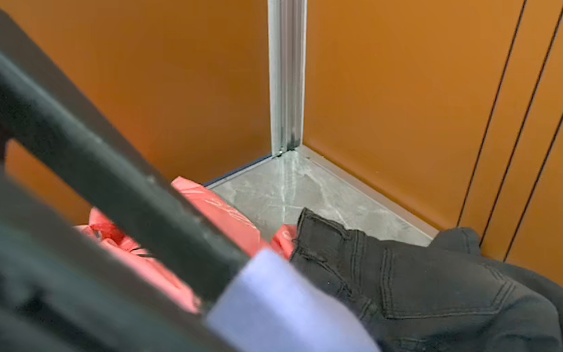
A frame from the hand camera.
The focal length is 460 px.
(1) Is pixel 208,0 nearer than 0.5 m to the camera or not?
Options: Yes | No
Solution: No
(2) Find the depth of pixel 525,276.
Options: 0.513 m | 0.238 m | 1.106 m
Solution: 0.513 m
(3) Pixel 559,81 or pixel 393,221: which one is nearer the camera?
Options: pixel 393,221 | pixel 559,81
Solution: pixel 559,81
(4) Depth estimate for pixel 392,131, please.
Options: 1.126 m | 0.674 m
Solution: 0.674 m
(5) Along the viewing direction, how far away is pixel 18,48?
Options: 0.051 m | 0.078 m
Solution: 0.078 m
